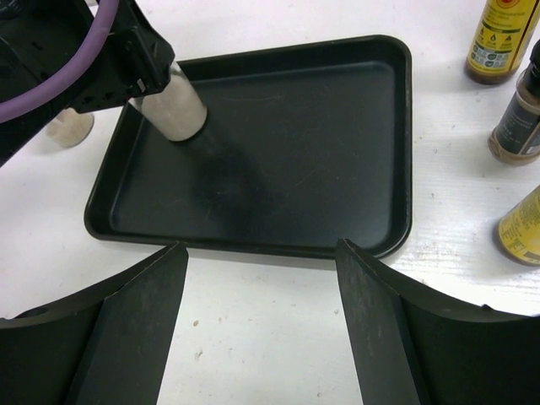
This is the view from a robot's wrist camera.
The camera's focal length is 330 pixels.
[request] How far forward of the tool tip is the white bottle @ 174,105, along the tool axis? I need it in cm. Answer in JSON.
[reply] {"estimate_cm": 23.3}
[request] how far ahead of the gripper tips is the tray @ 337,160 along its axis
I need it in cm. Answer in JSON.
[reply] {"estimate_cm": 16.2}
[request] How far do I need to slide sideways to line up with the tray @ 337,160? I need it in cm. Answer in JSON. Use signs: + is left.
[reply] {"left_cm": -7.1}
